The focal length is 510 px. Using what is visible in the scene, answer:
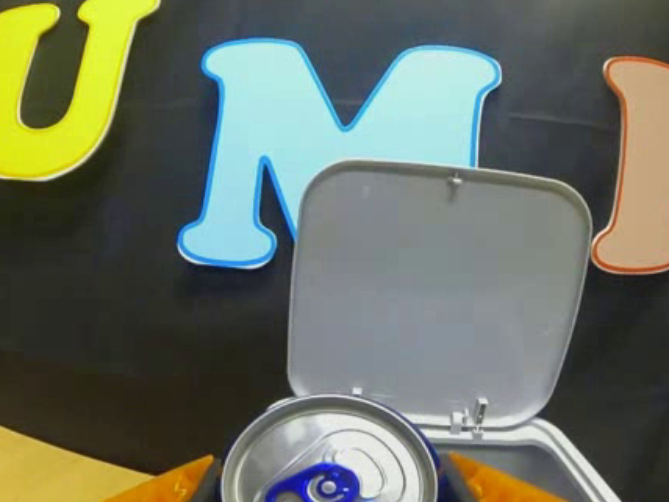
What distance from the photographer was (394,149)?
0.498m

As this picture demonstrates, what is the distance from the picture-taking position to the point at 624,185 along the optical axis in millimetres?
501

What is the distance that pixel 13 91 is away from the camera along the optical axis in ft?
1.726

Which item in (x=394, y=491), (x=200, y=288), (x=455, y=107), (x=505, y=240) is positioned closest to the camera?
(x=394, y=491)

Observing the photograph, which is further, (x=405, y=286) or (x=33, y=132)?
(x=33, y=132)

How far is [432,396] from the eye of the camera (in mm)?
327

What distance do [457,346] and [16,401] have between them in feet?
2.086

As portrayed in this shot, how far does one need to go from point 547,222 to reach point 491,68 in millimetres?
292

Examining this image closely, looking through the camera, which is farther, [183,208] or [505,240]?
[183,208]

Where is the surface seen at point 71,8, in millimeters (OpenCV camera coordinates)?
(-357, -374, 528)

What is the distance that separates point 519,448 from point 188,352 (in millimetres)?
391

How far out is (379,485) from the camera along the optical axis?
126 mm

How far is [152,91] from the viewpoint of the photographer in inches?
20.94

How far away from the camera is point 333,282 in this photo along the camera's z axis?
12.40 inches

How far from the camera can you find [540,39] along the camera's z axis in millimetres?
493

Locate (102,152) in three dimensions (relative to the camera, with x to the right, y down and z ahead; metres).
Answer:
(-0.279, -0.135, 0.540)

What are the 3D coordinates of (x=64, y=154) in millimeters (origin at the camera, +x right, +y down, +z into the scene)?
(-325, -133, 525)

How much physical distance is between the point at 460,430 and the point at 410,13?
0.489m

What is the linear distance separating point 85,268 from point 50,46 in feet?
1.124

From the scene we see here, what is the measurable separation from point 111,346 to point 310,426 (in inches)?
20.01

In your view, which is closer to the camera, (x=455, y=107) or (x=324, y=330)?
(x=324, y=330)

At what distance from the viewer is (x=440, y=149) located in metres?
0.494

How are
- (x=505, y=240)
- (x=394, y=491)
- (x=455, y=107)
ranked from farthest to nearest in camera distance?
(x=455, y=107) > (x=505, y=240) > (x=394, y=491)
